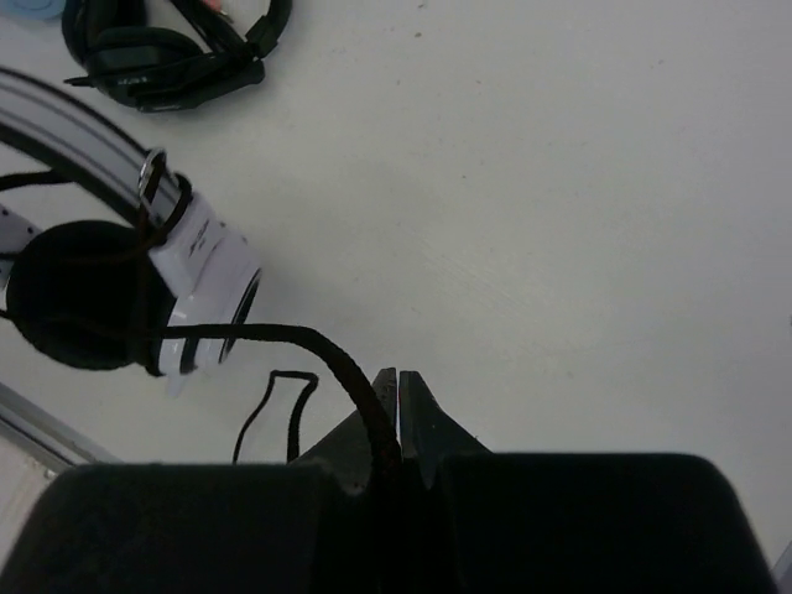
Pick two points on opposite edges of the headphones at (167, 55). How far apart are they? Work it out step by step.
Real size: about 15.6 cm
Edge pixels: (72, 55), (266, 55)
Apparent size = 266 - 72 = 194 px
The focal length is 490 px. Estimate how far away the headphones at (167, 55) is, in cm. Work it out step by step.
Distance from the camera = focal length * real size / apparent size = 490 * 15.6 / 194 = 39.4 cm
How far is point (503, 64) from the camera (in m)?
0.442
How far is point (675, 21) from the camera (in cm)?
43.5
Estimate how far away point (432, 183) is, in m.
0.446
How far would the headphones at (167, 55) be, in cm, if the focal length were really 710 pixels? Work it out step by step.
Distance from the camera = focal length * real size / apparent size = 710 * 15.6 / 194 = 57.1 cm
